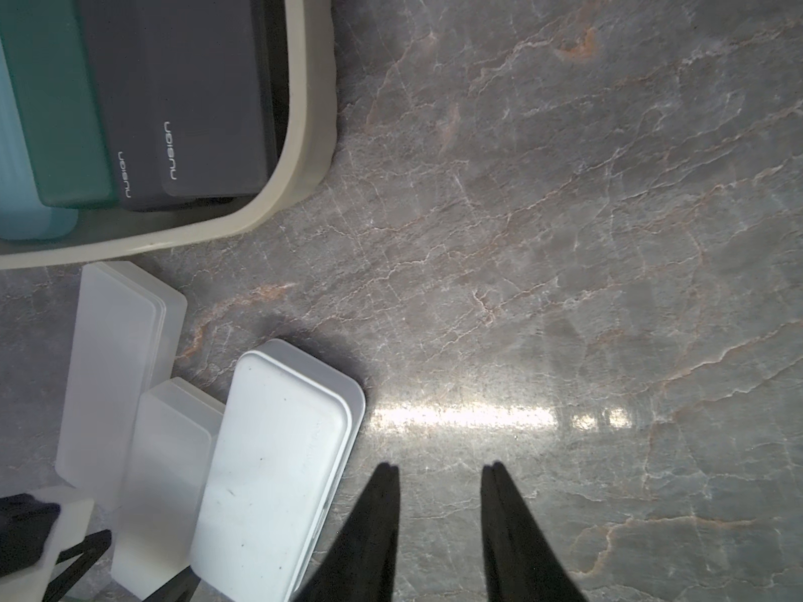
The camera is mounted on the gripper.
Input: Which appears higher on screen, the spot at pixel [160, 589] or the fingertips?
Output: In the image, the fingertips appear higher than the spot at pixel [160, 589].
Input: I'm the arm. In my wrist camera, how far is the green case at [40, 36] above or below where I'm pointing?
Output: 12.7 cm up in the tool frame.
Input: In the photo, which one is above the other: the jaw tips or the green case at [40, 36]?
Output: The green case at [40, 36] appears above the jaw tips in the photo.
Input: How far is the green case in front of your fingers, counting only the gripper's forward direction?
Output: Around 18.7 cm forward.
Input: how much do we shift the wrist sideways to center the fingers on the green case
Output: It's 24.6 cm to the left.
